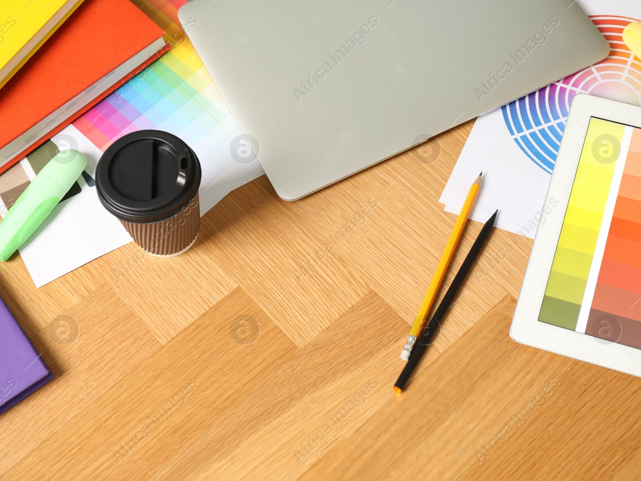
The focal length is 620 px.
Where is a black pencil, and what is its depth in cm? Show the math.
Position in the image: (444, 305)
Endpoints: (396, 390), (497, 209)
Size in the image = √((497 − 396)² + (390 − 209)²) = 207 px
Actual size ≈ 18.7 cm
Depth = focal length × actual size ÷ size in the image = 620 × 18.7 ÷ 207 = 56.0 cm
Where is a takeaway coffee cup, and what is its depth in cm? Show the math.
Position in the image: (153, 190)
Endpoints: (129, 133), (180, 253)
Size in the image = √((180 − 129)² + (253 − 133)²) = 130 px
Actual size ≈ 9.7 cm
Depth = focal length × actual size ÷ size in the image = 620 × 9.7 ÷ 130 = 46.3 cm
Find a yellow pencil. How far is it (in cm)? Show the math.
Position in the image: (441, 268)
Endpoints: (403, 360), (482, 172)
Size in the image = √((482 − 403)² + (360 − 172)²) = 204 px
Actual size ≈ 18.6 cm
Depth = focal length × actual size ÷ size in the image = 620 × 18.6 ÷ 204 = 56.5 cm
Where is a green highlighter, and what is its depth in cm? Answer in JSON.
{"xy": [36, 204], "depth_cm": 56.0}
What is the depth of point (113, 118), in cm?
61.4
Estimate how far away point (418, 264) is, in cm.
58.1
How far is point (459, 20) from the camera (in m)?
0.636
